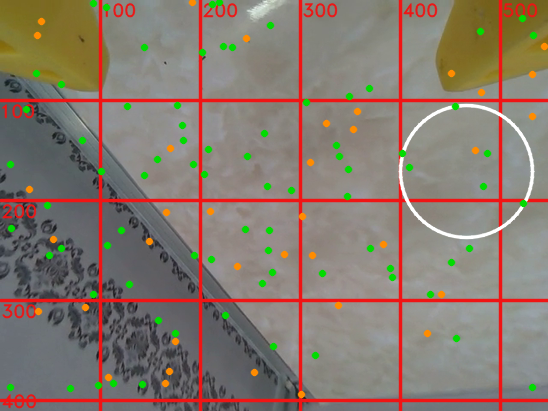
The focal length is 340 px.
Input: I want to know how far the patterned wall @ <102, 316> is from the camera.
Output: 336 millimeters
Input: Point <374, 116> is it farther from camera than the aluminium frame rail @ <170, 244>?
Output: No
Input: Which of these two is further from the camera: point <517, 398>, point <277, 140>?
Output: Point <517, 398>
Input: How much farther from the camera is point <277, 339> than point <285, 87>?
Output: 173 millimeters
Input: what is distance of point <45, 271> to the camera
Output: 306 millimeters
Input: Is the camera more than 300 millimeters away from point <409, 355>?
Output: Yes
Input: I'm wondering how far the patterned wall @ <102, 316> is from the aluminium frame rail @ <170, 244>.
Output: 97 millimeters
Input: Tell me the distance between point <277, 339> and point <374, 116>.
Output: 297 millimeters
